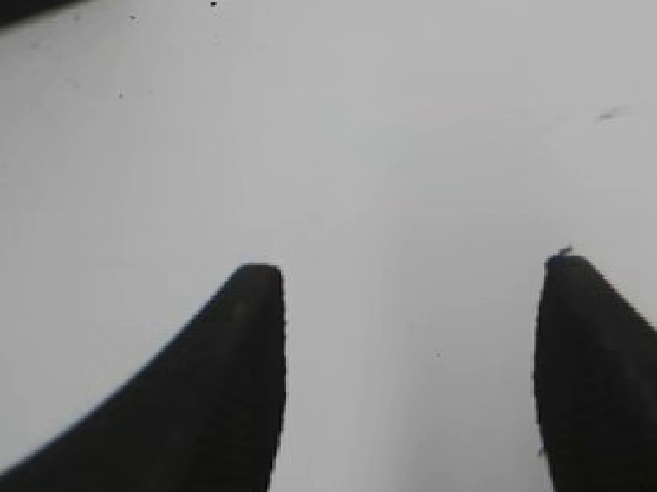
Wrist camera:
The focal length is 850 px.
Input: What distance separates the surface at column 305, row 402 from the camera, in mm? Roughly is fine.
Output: about 313 millimetres
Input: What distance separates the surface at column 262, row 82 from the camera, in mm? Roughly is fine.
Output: about 378 millimetres
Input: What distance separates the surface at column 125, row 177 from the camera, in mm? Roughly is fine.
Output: about 372 millimetres
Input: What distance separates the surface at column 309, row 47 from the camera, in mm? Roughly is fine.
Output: about 381 millimetres
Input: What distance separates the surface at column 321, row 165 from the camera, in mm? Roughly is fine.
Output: about 354 millimetres
